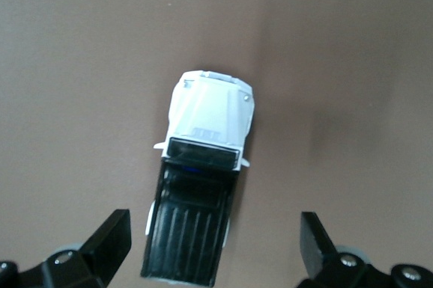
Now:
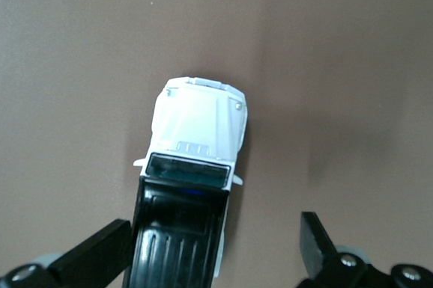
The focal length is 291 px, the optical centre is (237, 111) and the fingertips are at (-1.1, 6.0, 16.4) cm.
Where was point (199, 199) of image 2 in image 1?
[213, 177]
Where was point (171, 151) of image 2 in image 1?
[188, 136]
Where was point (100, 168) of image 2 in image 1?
[119, 152]
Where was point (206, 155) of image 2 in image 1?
[218, 140]
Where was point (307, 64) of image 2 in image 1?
[307, 61]
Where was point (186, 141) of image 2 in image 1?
[200, 128]
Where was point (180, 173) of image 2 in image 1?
[195, 156]
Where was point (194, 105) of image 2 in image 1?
[208, 97]
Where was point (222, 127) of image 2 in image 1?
[232, 116]
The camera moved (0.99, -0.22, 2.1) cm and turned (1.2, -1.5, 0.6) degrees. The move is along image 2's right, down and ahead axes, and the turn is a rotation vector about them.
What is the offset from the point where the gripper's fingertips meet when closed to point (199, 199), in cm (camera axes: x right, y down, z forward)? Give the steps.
In image 1: (213, 177)
Lens distortion: small
Corrected for the turn = (213, 177) rotated by (-1.2, 1.5, -0.6) degrees = (221, 184)
Parallax in x = 221 - 199 = 22 px
Pixels from centre = 221 - 237 = -16 px
Depth = (focal length · move right - pixels from centre · move ahead) / parallax = (291 · 0.99 - (-16) · 2.1) / 22 = (288.09 - (-33.6)) / 22 = 321.69 / 22 = 14.6 cm
Right of the camera = (x - centre x) · depth / focal length = (199 - 237) · 14.6 / 291 = -1.9 cm
Down from the camera = (y - centre y) · depth / focal length = (199 - 111) · 14.6 / 291 = 4.4 cm
From the fingertips = (right, down, depth) - fingertips = (-1.9, 4.4, 14.6) - (-1.1, 6.0, 16.4) = (-0.8, -1.6, -1.8) cm
Is that point where the fingertips would close? maybe
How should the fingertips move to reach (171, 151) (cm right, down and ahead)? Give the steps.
In image 1: (188, 136)
Lens distortion: small
Corrected for the turn = (188, 136) rotated by (-1.2, 1.5, -0.6) degrees = (196, 143)
Parallax in x = 196 - 171 = 25 px
Pixels from centre = 196 - 237 = -41 px
Depth = (focal length · move right - pixels from centre · move ahead) / parallax = (291 · 0.99 - (-41) · 2.1) / 25 = (288.09 - (-86.1)) / 25 = 374.19 / 25 = 15.0 cm
Right of the camera = (x - centre x) · depth / focal length = (171 - 237) · 15.0 / 291 = -3.4 cm
Down from the camera = (y - centre y) · depth / focal length = (151 - 111) · 15.0 / 291 = 2.1 cm
From the fingertips = (right, down, depth) - fingertips = (-3.4, 2.1, 15.0) - (-1.1, 6.0, 16.4) = (-2.3, -3.9, -1.4) cm
Is that point where the fingertips would close? no
